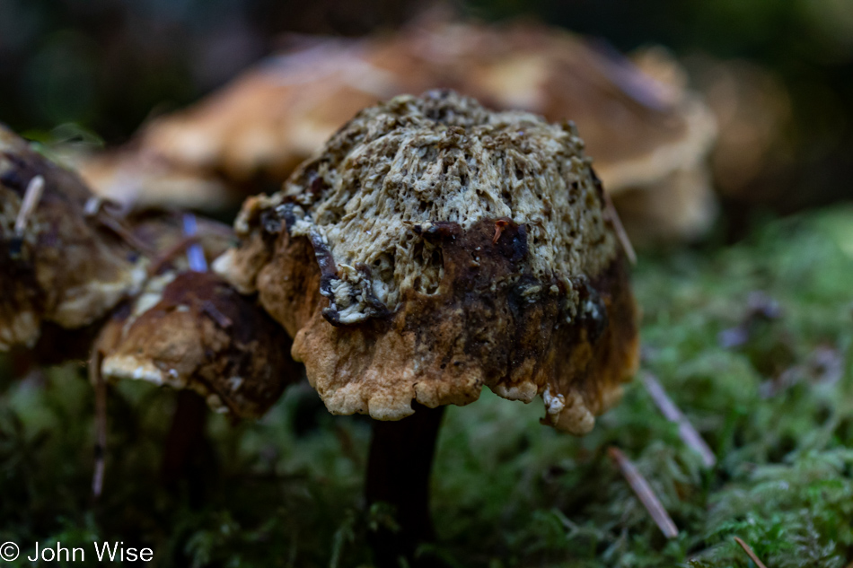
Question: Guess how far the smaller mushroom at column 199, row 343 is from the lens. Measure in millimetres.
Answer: 91

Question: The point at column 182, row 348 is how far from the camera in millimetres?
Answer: 90

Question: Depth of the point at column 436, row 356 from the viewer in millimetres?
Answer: 79

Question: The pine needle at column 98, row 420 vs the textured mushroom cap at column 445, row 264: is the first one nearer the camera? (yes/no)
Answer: No

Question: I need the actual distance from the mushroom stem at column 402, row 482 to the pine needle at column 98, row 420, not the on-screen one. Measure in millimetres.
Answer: 38

